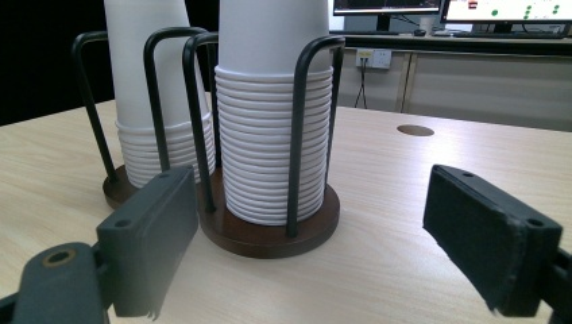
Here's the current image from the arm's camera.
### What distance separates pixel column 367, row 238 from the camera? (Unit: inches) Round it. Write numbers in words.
eight inches

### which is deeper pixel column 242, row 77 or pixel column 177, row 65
pixel column 177, row 65

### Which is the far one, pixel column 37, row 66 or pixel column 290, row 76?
pixel column 37, row 66

